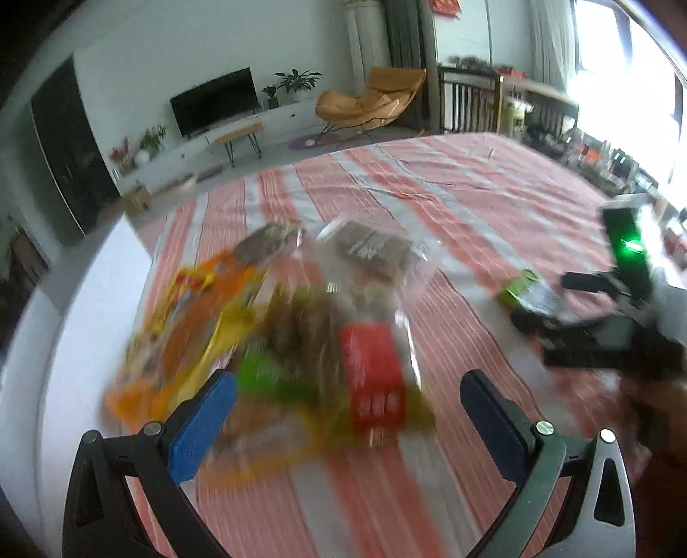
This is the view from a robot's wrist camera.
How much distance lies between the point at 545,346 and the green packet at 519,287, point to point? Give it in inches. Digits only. 3.2
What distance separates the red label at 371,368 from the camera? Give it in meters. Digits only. 0.145
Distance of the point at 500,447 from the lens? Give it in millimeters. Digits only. 66
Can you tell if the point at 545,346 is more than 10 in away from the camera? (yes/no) no
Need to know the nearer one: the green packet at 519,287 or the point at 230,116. green packet at 519,287
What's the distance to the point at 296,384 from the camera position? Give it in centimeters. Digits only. 17.8
